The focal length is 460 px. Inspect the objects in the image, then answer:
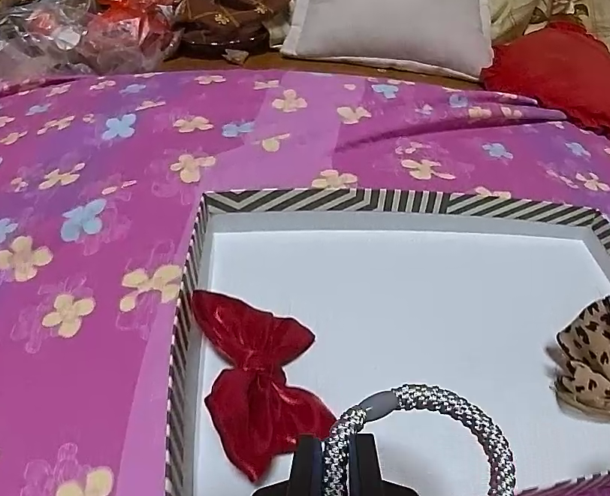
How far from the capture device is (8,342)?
0.845 ft

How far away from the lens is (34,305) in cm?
28.3

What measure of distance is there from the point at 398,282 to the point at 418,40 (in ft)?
2.164

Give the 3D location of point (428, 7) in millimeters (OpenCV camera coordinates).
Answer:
(228, -483, 802)

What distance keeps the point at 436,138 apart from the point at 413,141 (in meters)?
0.033

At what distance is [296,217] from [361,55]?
23.44 inches

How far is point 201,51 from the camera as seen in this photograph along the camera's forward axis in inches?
32.15

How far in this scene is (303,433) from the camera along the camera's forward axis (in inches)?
8.29

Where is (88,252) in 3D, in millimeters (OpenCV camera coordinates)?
(-164, -2, 324)

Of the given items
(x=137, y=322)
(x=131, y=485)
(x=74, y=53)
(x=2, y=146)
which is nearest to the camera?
(x=131, y=485)

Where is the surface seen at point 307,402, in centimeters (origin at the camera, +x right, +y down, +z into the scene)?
(0.1, 7.6, 21.9)

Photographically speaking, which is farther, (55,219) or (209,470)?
(55,219)

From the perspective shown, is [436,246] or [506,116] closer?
[436,246]

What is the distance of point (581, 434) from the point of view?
0.218m

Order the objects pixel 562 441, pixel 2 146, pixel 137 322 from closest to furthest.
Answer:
pixel 562 441, pixel 137 322, pixel 2 146

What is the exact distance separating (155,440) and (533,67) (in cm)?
81.2

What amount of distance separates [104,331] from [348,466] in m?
0.212

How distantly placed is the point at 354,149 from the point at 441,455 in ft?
1.036

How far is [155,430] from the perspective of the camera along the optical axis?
8.61 inches

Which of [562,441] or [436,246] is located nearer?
[562,441]

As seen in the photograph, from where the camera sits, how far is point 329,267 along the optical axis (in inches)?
12.42

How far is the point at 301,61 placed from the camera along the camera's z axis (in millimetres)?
823

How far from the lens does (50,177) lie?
0.415 m
